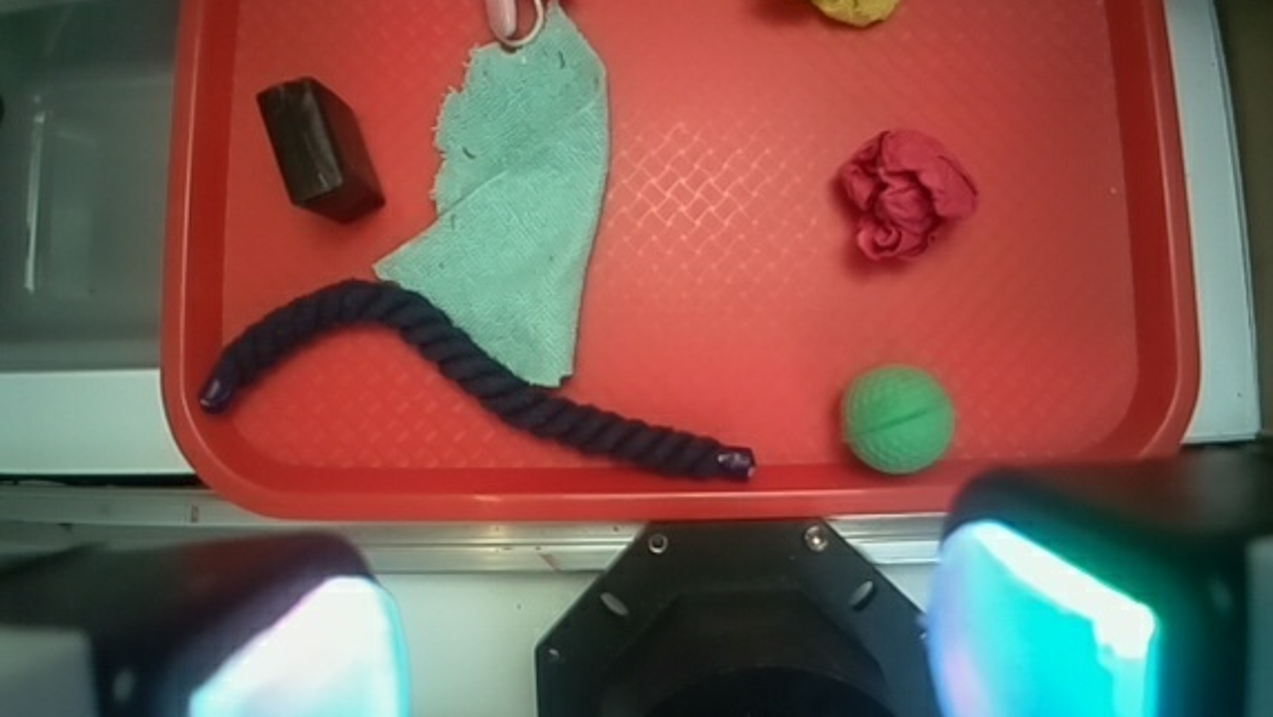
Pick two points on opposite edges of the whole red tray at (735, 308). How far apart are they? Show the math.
Actual span ≈ 39.7 cm
Edge pixels: (172, 154), (1178, 154)
Apparent span = 1178 − 172 = 1006 px
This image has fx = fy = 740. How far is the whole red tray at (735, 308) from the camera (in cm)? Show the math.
Depth = focal length × actual span / apparent span = 740 × 39.7 / 1006 = 29.2 cm
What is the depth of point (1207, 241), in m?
0.30
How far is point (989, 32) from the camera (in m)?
0.30
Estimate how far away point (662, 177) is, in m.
0.29
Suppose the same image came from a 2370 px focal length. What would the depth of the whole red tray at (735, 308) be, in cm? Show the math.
Depth = focal length × actual span / apparent span = 2370 × 39.7 / 1006 = 93.5 cm
